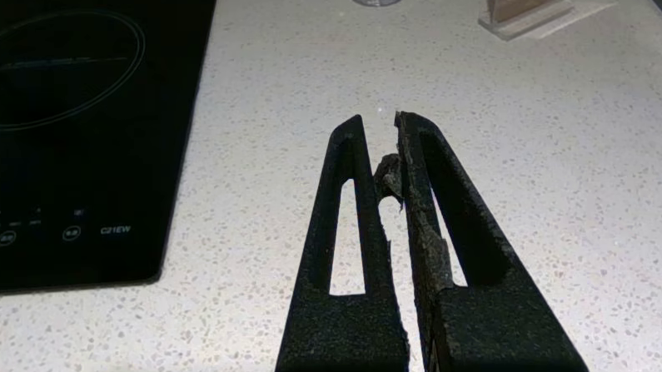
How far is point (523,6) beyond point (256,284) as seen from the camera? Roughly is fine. 153 mm.
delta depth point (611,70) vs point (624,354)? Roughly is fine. Close to 156 mm.
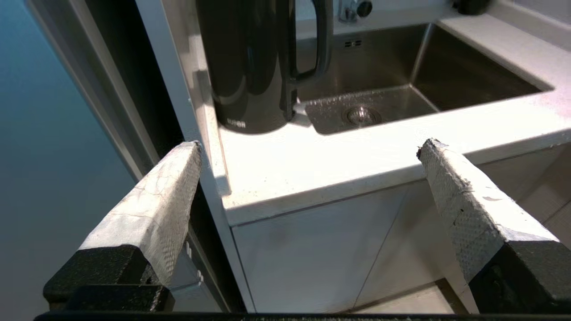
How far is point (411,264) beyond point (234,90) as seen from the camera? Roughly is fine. 396 mm.
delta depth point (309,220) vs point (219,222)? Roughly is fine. Close to 62 mm.
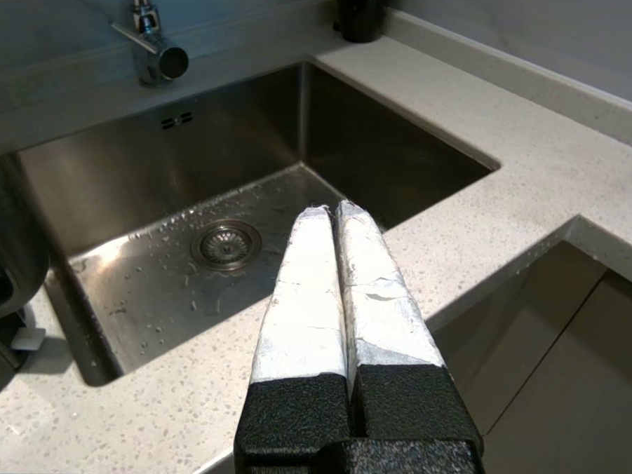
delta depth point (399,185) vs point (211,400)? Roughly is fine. Close to 385 mm.
